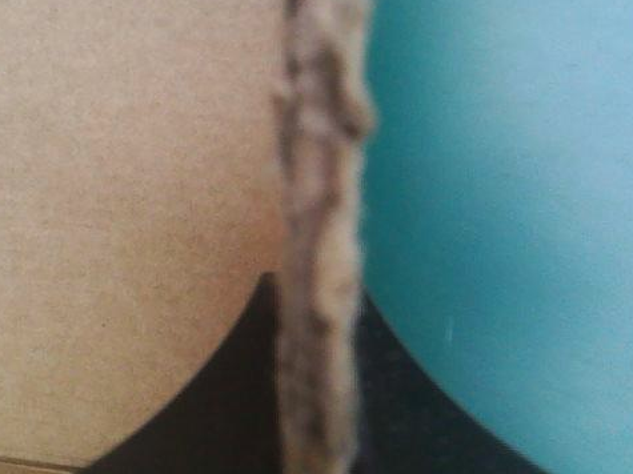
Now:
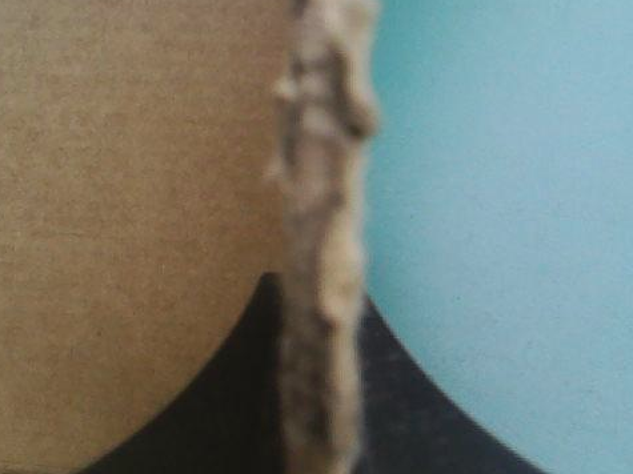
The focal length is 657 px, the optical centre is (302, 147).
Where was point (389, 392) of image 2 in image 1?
on the gripper
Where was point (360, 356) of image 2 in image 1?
on the gripper
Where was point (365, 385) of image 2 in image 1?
on the gripper
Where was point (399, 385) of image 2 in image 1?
on the gripper
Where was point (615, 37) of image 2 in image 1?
out of view
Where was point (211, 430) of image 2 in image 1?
on the gripper
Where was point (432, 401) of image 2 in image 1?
on the gripper
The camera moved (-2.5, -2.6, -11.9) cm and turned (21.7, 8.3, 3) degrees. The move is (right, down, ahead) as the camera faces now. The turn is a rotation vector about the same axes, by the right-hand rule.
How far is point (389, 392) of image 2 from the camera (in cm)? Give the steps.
Match in image 1: it moves with the camera, so can't triangulate
Estimated depth ≈ 8.0 cm
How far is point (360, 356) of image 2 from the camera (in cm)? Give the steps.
Match in image 1: it moves with the camera, so can't triangulate
Estimated depth ≈ 9.1 cm
